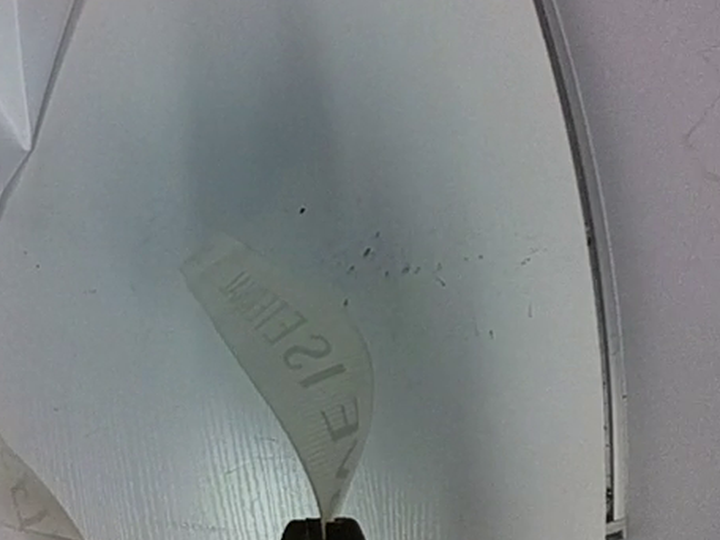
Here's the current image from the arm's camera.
Along the camera's viewing axis, pixel (638,506) is 13.6 inches out.
The camera is separated from pixel (54,253) by 11.9 inches.
The distance between the lens and pixel (285,139) is 13.0 inches.
Out of pixel (599,499) and pixel (678,87), closest to the camera is pixel (678,87).
The distance from pixel (449,420) to pixel (54,253) is 10.6 inches.
The camera is separated from pixel (449,420) by 12.9 inches.
The photo places pixel (176,409) at a depth of 12.0 inches.
